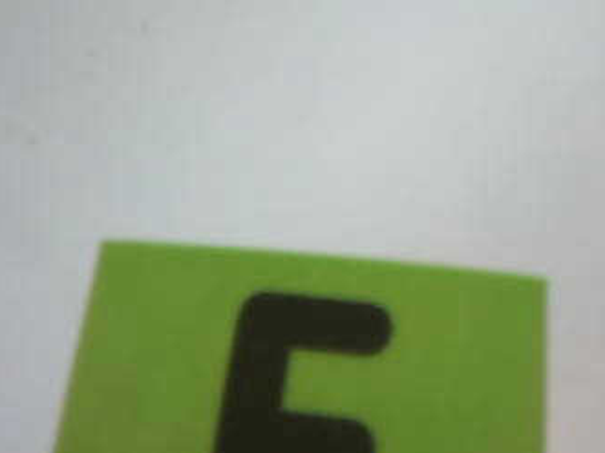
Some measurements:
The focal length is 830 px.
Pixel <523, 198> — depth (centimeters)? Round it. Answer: 28
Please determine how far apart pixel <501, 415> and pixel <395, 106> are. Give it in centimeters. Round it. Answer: 22
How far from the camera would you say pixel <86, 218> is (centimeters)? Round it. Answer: 28
